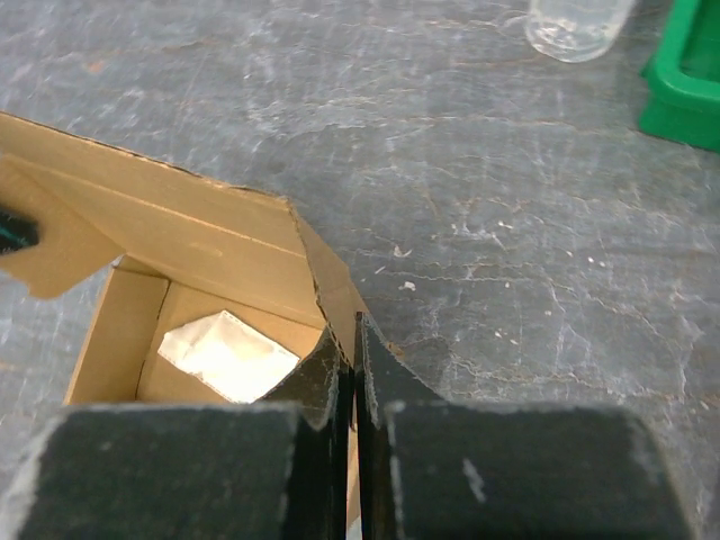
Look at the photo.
(1) Now find how far the point at x=254, y=128 is from the point at x=92, y=151. In cm, please. No need to be exact.
Solution: 22cm
(2) How far off is the point at x=254, y=128 from whoever took this picture? In cm, please. No need to be exact.
Solution: 35cm
(3) Estimate the distance from the camera to the point at x=165, y=53. In cm, please. No need to be exact.
Solution: 39cm
(4) What distance is the point at x=630, y=201 from the camera at? In cm, please. No need to be exact.
Solution: 29cm
(5) Tell me the distance from the viewpoint to the point at x=287, y=54. In cm, please. No need to be exact.
Solution: 36cm
